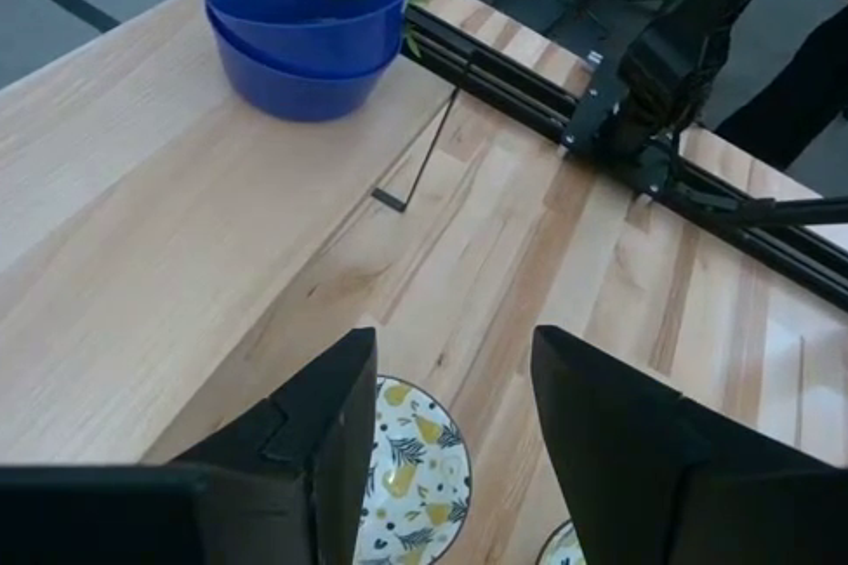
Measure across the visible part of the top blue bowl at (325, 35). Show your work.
True size ≈ 11.5 cm
Edges: (205, 0), (401, 29)
Size in the image = √((401 − 205)² + (29 − 0)²) = 198 px
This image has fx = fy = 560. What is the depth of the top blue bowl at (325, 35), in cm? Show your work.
Depth = focal length × true size / size in the image = 560 × 11.5 / 198 = 32.5 cm
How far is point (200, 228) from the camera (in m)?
0.298
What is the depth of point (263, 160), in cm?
33.4
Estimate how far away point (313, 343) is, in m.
0.440
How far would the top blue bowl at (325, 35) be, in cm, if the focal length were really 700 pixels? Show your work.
Depth = focal length × true size / size in the image = 700 × 11.5 / 198 = 40.7 cm
